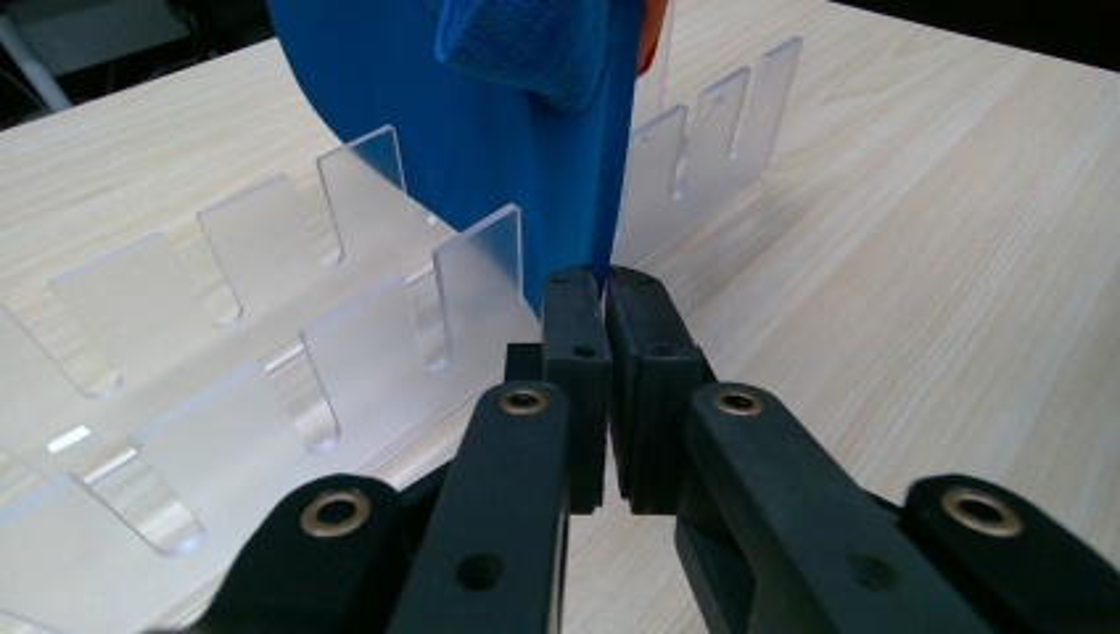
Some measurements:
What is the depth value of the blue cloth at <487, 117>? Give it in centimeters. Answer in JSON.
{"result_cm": 16.3}
